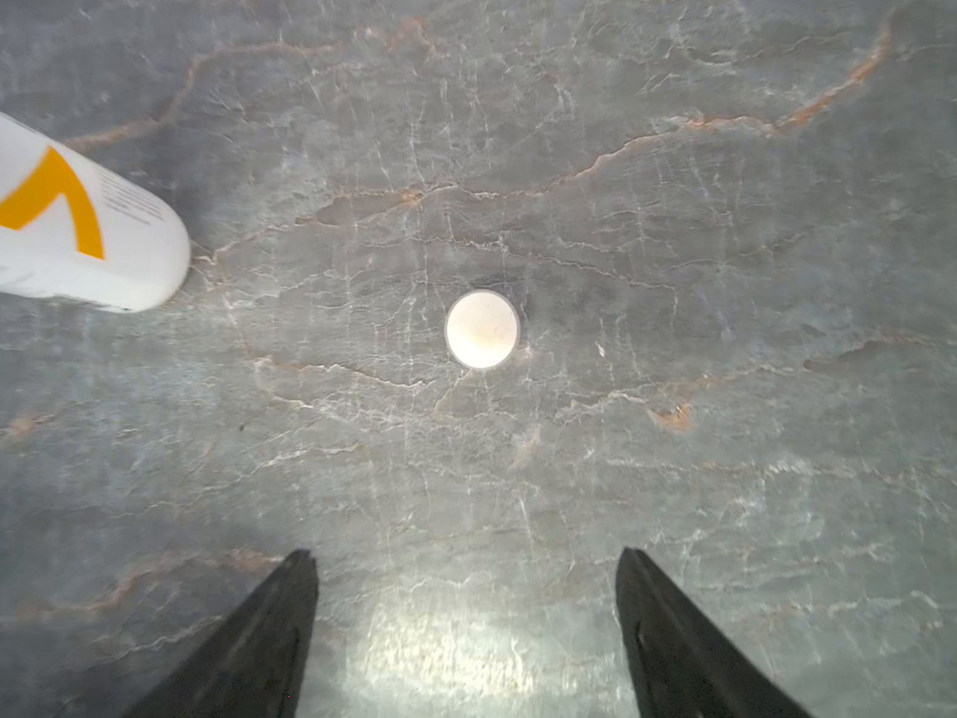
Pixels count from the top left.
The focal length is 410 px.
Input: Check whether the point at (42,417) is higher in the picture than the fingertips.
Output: Yes.
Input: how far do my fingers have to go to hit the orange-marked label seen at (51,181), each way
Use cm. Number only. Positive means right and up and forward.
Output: -16.8, 7.0, 11.0
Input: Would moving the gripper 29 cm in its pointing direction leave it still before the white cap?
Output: No.
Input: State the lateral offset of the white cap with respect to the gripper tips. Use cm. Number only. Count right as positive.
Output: 0.8
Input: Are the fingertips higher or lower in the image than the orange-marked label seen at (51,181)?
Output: Lower.
